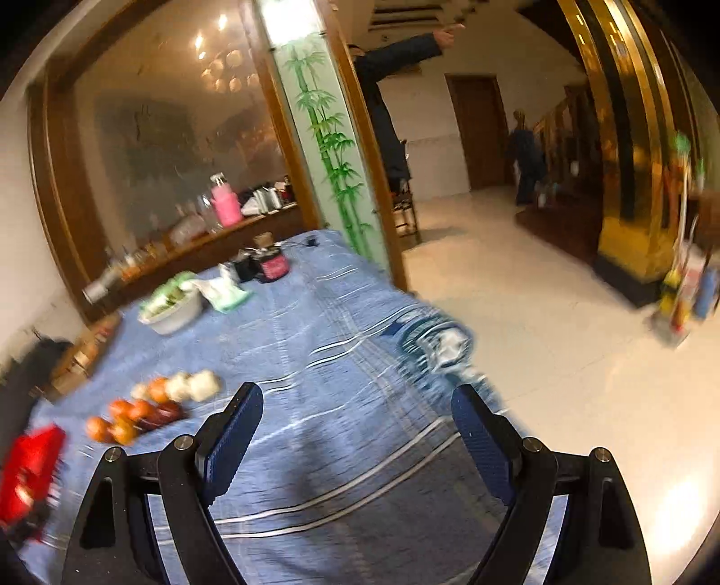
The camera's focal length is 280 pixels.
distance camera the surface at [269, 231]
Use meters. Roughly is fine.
Somewhere near 0.87 m.
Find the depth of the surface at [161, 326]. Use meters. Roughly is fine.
I'd estimate 0.42 m.
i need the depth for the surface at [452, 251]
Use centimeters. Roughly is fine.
Its depth is about 234 cm.
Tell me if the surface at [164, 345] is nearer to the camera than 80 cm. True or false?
True.
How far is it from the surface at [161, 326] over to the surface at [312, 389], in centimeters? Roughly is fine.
I'd say 37 cm.
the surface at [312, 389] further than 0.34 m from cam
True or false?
False.
